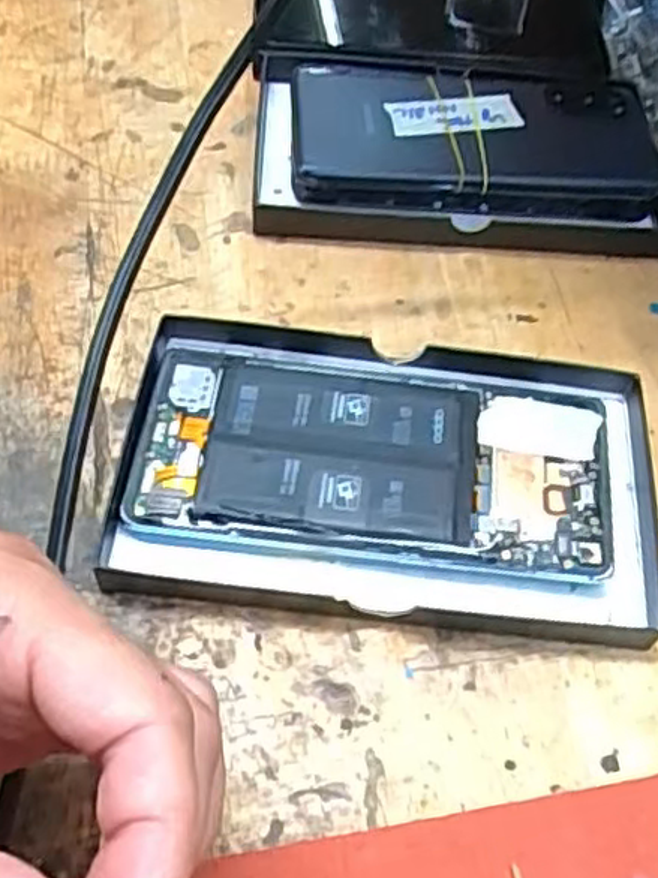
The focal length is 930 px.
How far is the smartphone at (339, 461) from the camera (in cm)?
31.7
